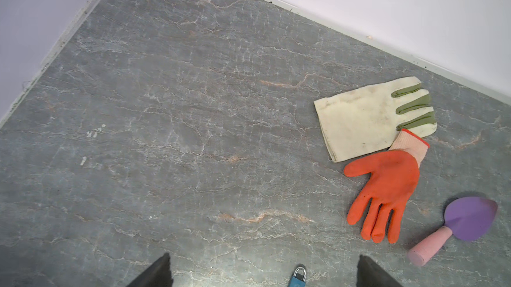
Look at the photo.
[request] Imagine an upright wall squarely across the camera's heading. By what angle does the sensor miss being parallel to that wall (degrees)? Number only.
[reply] 72
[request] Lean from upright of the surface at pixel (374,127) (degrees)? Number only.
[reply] 83
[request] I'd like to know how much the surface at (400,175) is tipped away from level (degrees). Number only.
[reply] 6
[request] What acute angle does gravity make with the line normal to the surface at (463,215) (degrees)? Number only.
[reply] 7
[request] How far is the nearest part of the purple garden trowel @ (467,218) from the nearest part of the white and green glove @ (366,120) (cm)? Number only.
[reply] 12.7
